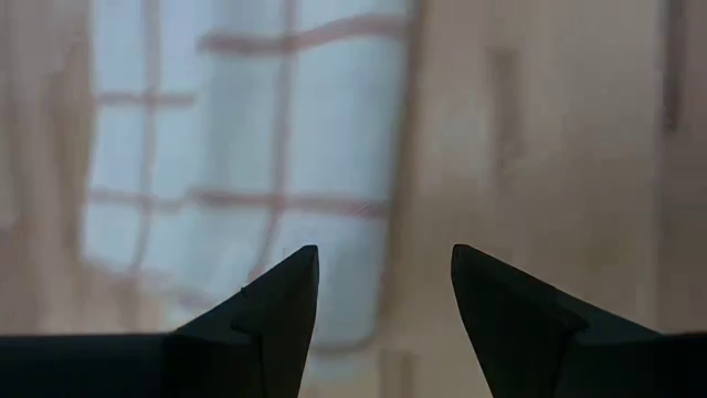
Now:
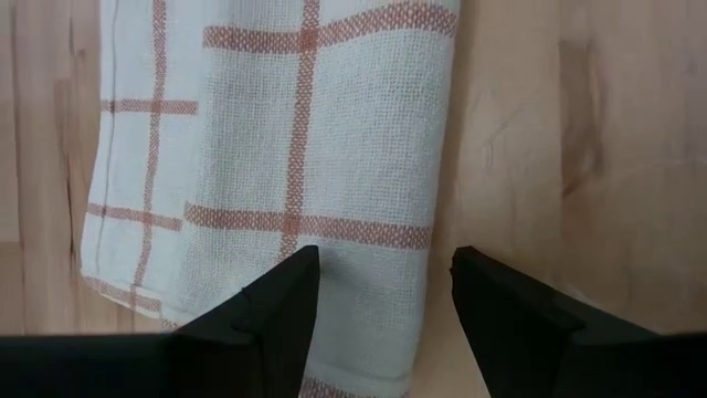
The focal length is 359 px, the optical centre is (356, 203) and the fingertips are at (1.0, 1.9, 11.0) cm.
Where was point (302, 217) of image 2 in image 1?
[287, 195]
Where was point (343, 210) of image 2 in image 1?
[320, 189]
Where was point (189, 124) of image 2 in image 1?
[182, 114]
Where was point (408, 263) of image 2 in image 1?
[373, 231]
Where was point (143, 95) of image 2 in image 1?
[137, 89]
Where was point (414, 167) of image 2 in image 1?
[378, 152]
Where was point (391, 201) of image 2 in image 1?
[359, 180]
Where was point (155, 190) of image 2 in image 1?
[149, 173]
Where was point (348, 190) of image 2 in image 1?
[324, 172]
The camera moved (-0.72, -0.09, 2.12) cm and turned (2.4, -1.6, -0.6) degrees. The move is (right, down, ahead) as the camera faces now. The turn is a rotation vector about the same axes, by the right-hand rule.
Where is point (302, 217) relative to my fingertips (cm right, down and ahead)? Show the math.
Same point in image 1: (287, 195)
Lens distortion: small
Without the rotation = (287, 195) rotated by (-2.4, 1.6, 0.6) degrees = (297, 209)
Parallax in y = 209 - 217 = -8 px, too small to triangulate
Estimated depth ≈ 11.8 cm
Right of the camera = (x - centre x) * depth / focal length = (302 - 356) * 11.8 / 359 = -1.8 cm
Down from the camera = (y - centre y) * depth / focal length = (217 - 203) * 11.8 / 359 = 0.5 cm
Offset = (right, down, depth) - fingertips = (-1.8, 0.5, 11.8) - (1.0, 1.9, 11.0) = (-2.8, -1.4, 0.8) cm
Between the fingers? maybe
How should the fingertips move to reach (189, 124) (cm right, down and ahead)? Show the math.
Same point in image 1: (182, 114)
Lens distortion: small
Without the rotation = (182, 114) rotated by (-2.4, 1.6, 0.6) degrees = (197, 129)
Parallax in x = 197 - 189 = 8 px, too small to triangulate
Estimated depth ≈ 14.7 cm
Right of the camera = (x - centre x) * depth / focal length = (189 - 356) * 14.7 / 359 = -6.8 cm
Down from the camera = (y - centre y) * depth / focal length = (124 - 203) * 14.7 / 359 = -3.2 cm
Offset = (right, down, depth) - fingertips = (-6.8, -3.2, 14.7) - (1.0, 1.9, 11.0) = (-7.8, -5.1, 3.7) cm
Between the fingers? no
